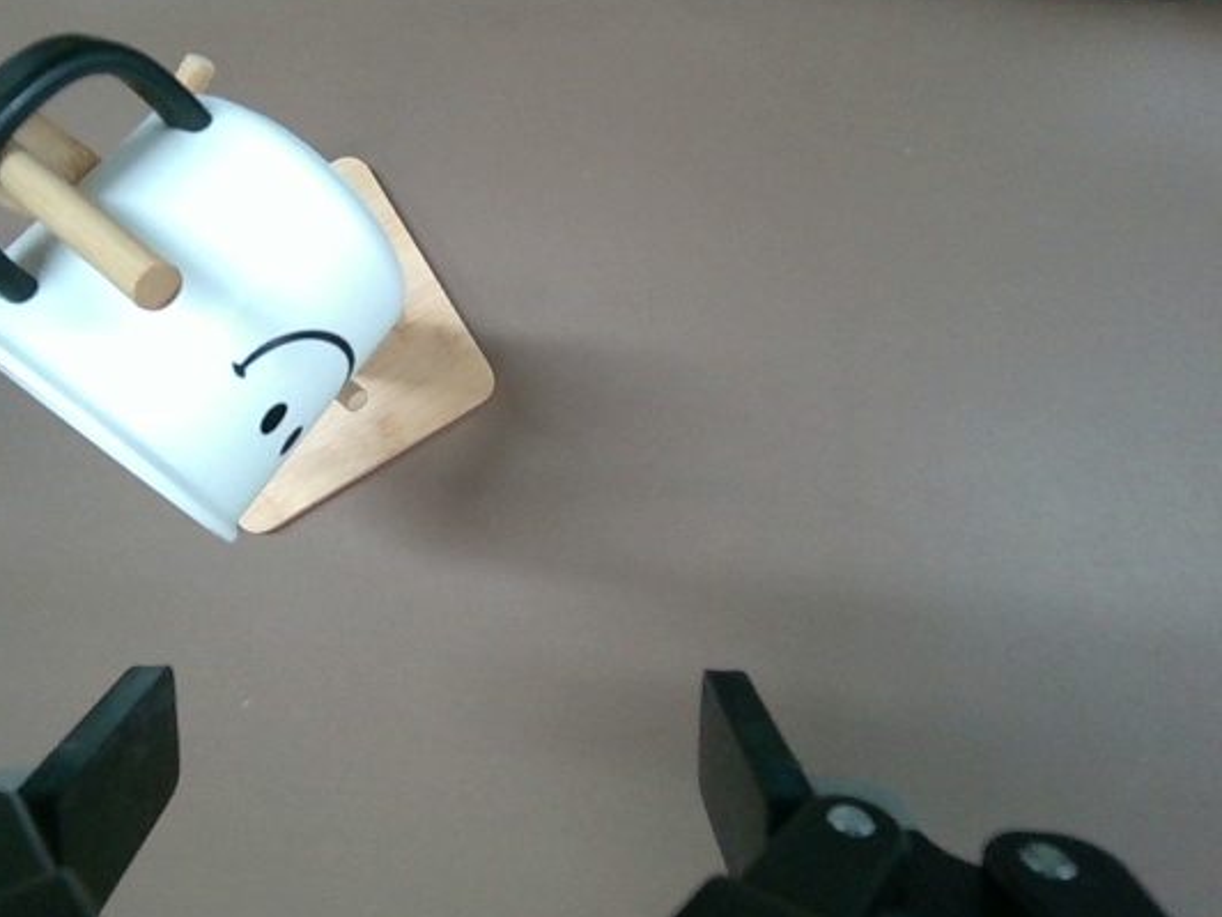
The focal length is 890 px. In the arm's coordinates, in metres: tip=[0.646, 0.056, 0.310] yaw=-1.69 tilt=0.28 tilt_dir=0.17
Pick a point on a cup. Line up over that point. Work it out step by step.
Cup: at (212, 327)
Going straight down, the gripper lands at: (526, 602)
Gap right in the picture: about -0.057 m
Gap up in the picture: about 0.084 m
Picture right, in the arm's axes = (cos(yaw), sin(yaw)) = (cos(-1.69), sin(-1.69)) = (-0.119, -0.993)
Picture up, in the arm's axes = (-sin(yaw), cos(yaw)) = (0.993, -0.119)
Move = gap right * picture right + gap up * picture up = -0.057 * (-0.119, -0.993) + 0.084 * (0.993, -0.119) = (0.090, 0.047) m
New position = tip + move = (0.646, 0.056) + (0.090, 0.047) = (0.736, 0.103) m
Distance to move = sqrt(0.090^2 + 0.047^2) = 0.102 m
Lined up before moving (within 0.02 m)? 0.102 >= 0.02, so no
